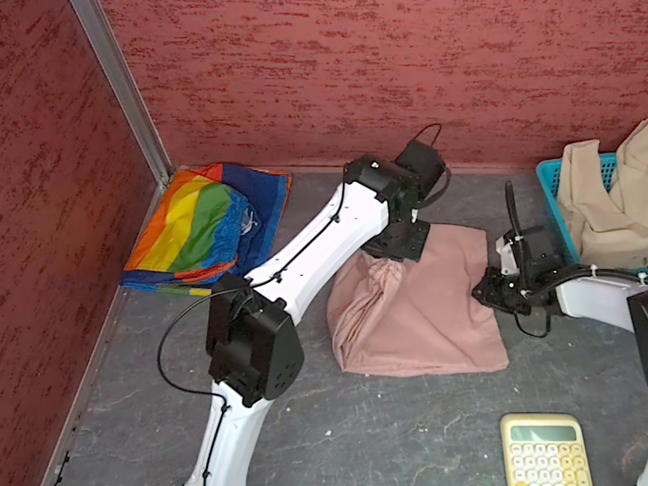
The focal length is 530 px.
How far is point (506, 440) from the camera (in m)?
0.836
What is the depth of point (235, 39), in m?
1.022
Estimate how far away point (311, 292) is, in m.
0.576
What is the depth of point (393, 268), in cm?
85.2
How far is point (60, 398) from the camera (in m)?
0.904
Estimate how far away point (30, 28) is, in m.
0.825
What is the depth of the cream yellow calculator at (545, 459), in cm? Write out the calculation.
Opposite edges: (502, 459), (588, 459)
Real size ≈ 13.3 cm
Size in pixels = 588 − 502 = 86 px
Depth = focal length × real size / size in pixels = 530 × 13.3 / 86 = 82.0 cm
